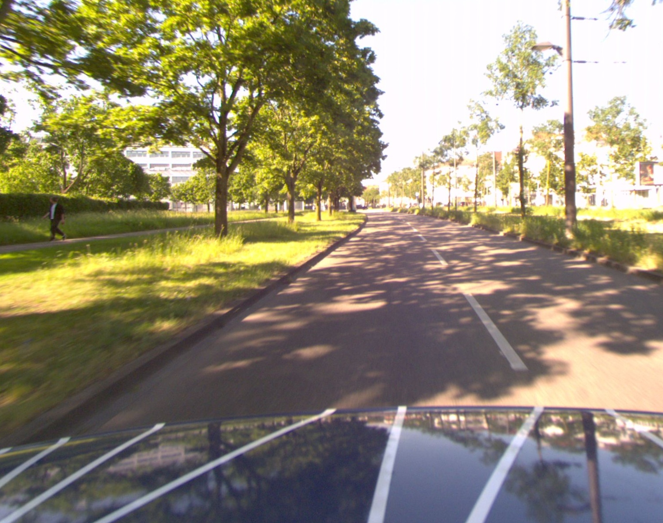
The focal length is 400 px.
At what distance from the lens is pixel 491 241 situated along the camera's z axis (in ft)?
47.8

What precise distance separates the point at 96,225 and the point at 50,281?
16.7 meters

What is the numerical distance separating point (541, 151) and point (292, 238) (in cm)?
2916

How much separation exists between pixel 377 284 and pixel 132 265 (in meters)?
5.70

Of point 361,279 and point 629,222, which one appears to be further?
point 629,222

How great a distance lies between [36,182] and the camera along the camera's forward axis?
132 feet

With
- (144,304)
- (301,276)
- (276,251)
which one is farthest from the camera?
(276,251)

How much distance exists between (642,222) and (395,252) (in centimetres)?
1537

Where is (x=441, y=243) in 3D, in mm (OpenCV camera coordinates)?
(4272, -657, 14881)

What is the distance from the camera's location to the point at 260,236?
54.4 feet

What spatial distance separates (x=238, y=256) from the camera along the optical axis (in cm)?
1238

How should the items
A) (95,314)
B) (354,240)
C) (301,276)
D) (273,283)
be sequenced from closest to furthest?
(95,314) < (273,283) < (301,276) < (354,240)

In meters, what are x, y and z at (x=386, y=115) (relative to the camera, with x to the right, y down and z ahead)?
(4.74, -12.18, 32.22)

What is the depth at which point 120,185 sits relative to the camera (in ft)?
179

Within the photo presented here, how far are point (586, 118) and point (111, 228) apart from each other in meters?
29.4

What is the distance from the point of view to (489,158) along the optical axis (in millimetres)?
49922

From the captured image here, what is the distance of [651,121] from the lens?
68.9ft

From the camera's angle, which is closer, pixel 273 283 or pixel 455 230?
pixel 273 283

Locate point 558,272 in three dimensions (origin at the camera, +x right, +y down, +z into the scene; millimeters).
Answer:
(4952, 279, 8120)

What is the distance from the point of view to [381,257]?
12.1 meters

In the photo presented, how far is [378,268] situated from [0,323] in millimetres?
6643

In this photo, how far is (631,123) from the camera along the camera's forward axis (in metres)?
22.4
